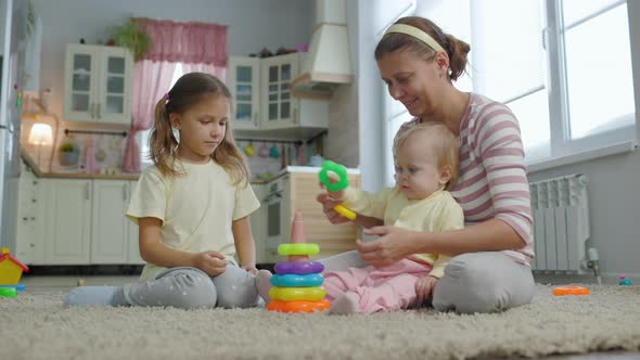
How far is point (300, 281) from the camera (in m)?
1.375
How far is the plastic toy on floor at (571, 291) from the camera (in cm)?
204.1
